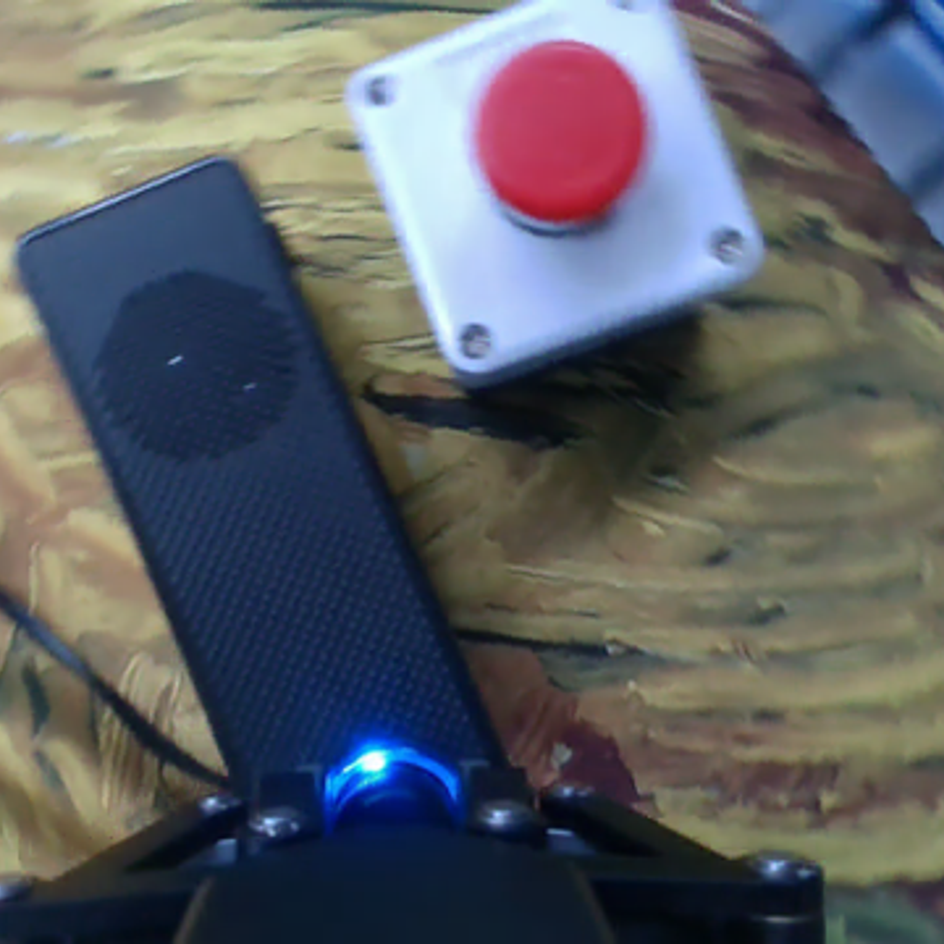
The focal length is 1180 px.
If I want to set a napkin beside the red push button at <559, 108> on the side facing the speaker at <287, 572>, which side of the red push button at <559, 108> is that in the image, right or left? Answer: Left.
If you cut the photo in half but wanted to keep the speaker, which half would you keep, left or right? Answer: Left.
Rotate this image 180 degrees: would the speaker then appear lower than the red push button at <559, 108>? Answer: No.
